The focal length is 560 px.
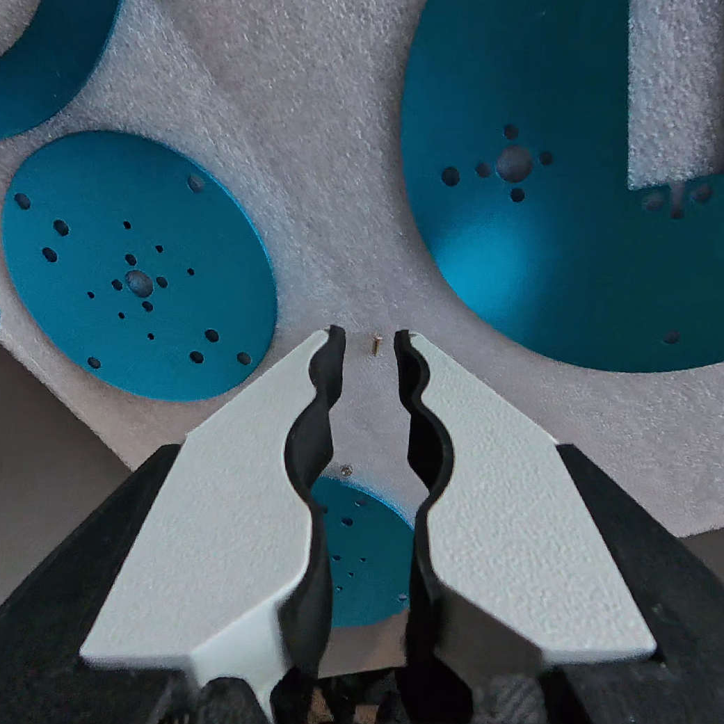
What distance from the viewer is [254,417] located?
0.10m

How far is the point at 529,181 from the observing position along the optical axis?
130mm

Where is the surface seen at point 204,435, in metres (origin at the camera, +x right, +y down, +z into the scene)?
(-0.027, 0.013, 0.098)

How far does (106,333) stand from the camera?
6.82 inches

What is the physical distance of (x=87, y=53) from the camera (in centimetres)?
13.4

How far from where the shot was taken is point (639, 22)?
113 millimetres

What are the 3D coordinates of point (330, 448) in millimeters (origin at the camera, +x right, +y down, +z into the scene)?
(-6, 18, 110)

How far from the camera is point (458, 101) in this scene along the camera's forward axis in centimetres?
12.5

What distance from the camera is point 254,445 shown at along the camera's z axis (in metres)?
0.10

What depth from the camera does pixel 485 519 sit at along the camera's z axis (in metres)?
0.08

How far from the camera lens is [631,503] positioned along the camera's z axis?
3.20 inches
